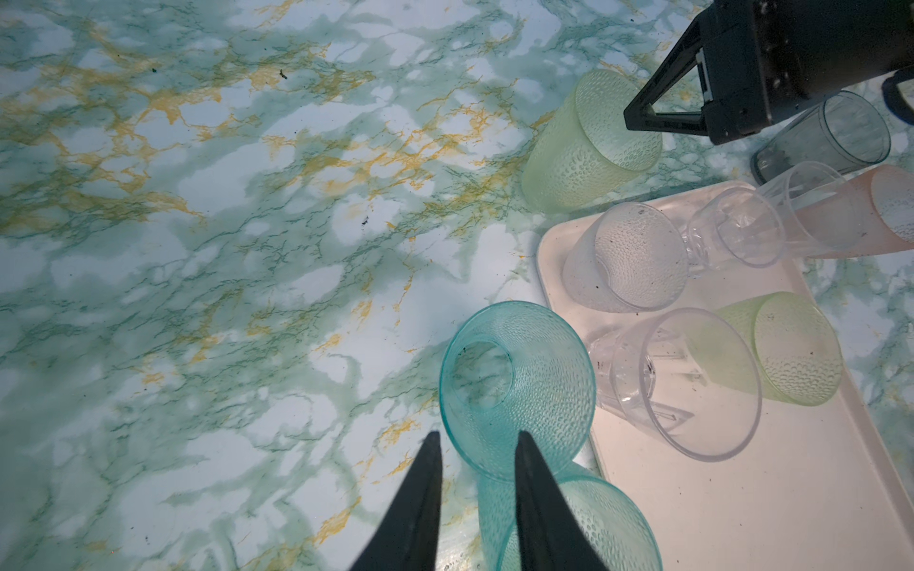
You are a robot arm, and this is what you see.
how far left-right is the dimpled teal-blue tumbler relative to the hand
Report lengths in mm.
36 mm right

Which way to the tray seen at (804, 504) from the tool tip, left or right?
Right

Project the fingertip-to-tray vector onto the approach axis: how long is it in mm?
97 mm

